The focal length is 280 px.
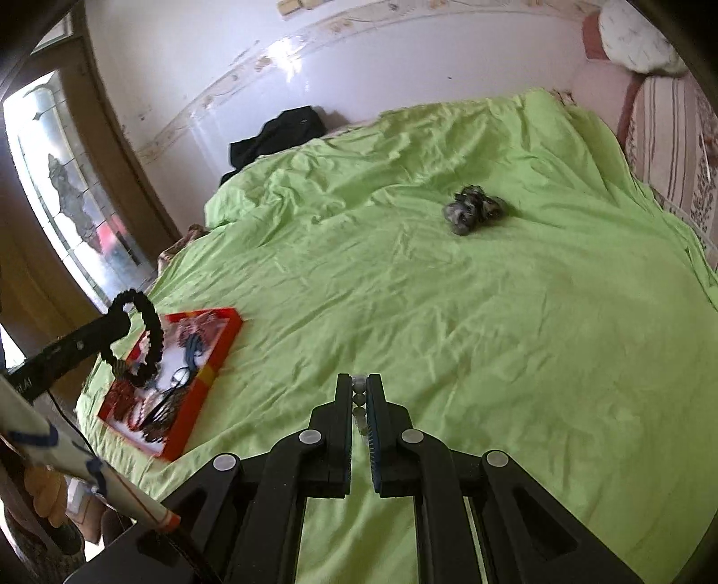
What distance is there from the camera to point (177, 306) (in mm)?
548

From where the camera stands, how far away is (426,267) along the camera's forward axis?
378 mm

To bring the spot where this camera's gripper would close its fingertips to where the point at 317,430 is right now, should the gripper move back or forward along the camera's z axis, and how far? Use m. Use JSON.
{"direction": "back", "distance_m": 0.049}

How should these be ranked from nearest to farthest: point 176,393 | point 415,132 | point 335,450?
point 335,450
point 176,393
point 415,132

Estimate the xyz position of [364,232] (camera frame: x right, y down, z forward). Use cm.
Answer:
(1.9, -14.4, 50.2)

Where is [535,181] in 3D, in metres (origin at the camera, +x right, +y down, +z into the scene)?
(0.303, -0.215, 0.351)

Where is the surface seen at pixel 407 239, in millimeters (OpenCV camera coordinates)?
(88, -117, 443)

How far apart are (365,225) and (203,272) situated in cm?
43.6

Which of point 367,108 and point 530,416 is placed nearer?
point 530,416

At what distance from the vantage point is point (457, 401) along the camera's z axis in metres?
0.23

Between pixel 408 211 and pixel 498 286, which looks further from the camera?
pixel 408 211

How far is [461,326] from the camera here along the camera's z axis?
28.7 cm

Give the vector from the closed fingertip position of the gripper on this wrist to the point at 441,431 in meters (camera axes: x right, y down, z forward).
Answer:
(0.073, 0.068, 0.082)

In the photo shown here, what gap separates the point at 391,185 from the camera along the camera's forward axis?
520 millimetres

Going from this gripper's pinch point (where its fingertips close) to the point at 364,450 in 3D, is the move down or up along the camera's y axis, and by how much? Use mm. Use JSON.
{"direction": "down", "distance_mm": 85}

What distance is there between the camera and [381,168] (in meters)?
0.51

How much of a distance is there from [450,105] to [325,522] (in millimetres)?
724

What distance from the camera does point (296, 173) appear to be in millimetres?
599

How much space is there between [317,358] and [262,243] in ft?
1.40

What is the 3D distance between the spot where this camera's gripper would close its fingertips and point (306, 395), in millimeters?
178

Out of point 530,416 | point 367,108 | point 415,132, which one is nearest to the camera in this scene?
point 530,416

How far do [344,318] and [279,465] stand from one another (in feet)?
0.95

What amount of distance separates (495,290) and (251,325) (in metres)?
0.36

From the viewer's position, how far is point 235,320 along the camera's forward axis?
41.8cm

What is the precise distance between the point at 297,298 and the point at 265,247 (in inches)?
10.08

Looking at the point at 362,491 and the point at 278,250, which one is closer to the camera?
the point at 362,491

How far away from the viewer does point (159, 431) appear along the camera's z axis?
26.6 centimetres
